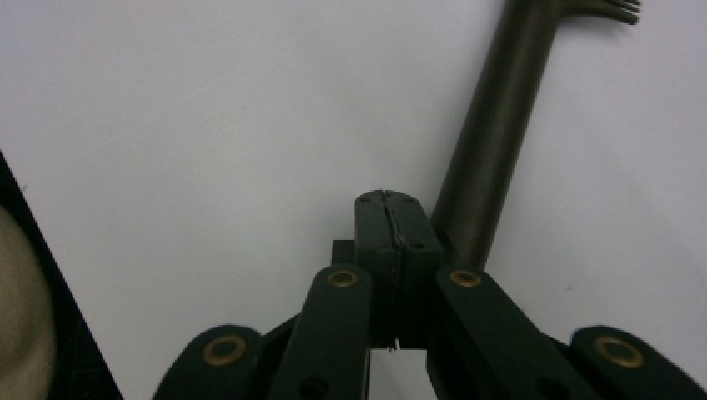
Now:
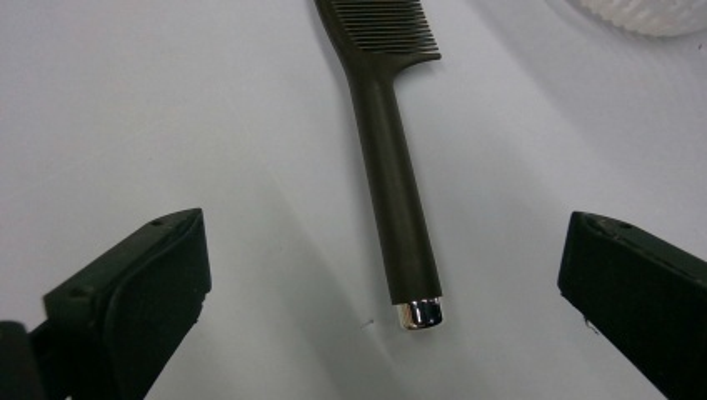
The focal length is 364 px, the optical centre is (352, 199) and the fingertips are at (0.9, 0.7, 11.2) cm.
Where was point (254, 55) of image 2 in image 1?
out of view
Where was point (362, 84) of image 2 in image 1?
[522, 2]
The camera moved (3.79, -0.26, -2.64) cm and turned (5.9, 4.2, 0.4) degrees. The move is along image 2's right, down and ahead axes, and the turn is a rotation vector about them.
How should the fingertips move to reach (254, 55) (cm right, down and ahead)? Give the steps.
Match in image 1: out of view, so can't triangulate
Depth by eye ≈ 16.8 cm
Right of the camera = (x - centre x) * depth / focal length = (254 - 352) * 16.8 / 364 = -4.5 cm
Down from the camera = (y - centre y) * depth / focal length = (55 - 199) * 16.8 / 364 = -6.6 cm
Offset = (right, down, depth) - fingertips = (-4.5, -6.6, 16.8) - (0.9, 0.7, 11.2) = (-5.4, -7.3, 5.6) cm
Would the fingertips close on that exact spot? no
